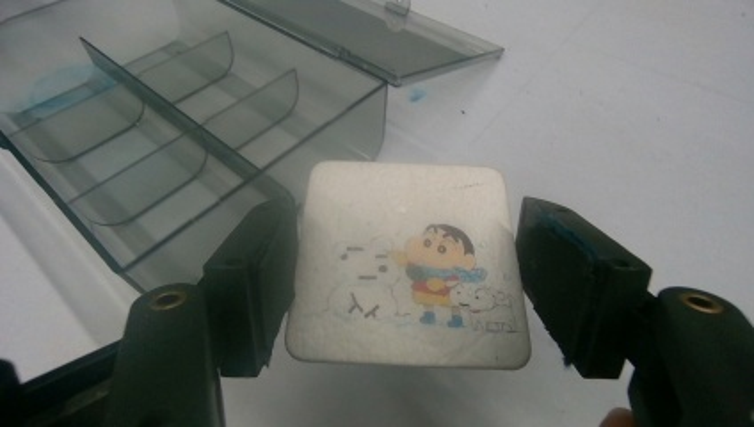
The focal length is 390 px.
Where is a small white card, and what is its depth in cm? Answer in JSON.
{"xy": [409, 299], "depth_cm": 8.4}
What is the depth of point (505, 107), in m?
0.225
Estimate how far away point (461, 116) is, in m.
0.219
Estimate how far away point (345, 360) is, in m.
0.079
